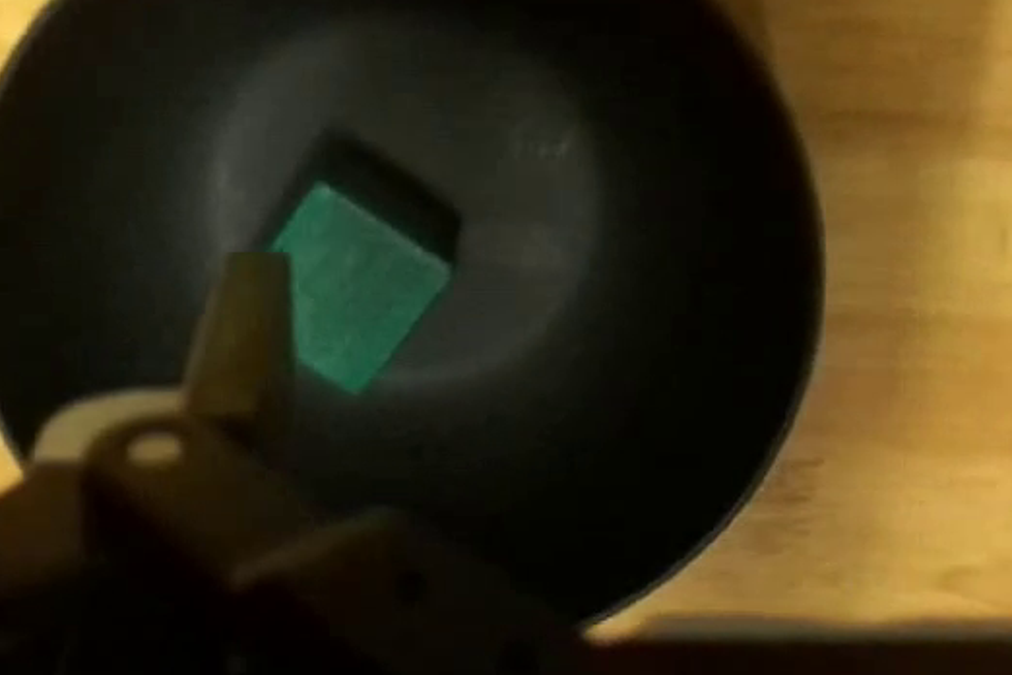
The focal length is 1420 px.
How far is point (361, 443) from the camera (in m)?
0.339
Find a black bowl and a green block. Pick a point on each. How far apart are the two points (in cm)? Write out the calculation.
Black bowl: at (375, 35), depth ≈ 32.2 cm
Green block: at (367, 272), depth ≈ 31.7 cm
Offset across the image ≈ 5.3 cm
Depth offset = 32.2 - 31.7 = 0.5 cm
Straight-line distance = √(offset across the image² + depth offset²) = √(5.3² + 0.5²) = 5.3 cm
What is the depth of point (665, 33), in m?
0.285
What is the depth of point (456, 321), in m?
0.341
